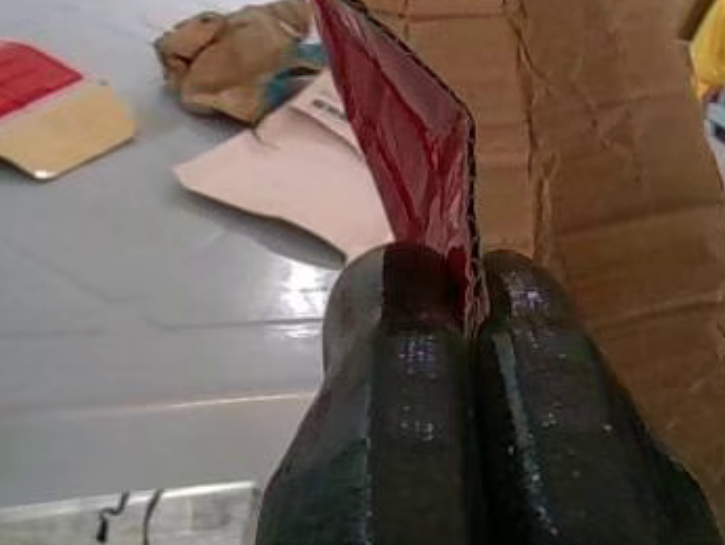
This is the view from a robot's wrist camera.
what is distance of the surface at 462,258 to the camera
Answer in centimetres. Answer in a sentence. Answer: The depth is 10.6 cm.
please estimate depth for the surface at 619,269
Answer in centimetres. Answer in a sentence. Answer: Its depth is about 13.2 cm.
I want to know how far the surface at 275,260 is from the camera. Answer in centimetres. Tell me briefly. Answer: 35.0 cm, roughly.
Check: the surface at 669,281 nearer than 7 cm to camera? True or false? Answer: false
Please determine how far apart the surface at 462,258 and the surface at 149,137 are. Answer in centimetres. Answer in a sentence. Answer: It's about 35.3 cm.
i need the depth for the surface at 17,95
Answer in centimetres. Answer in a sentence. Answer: It's about 40.4 cm away.
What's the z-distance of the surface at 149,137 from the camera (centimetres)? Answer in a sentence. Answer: I'd say 43.1 cm.
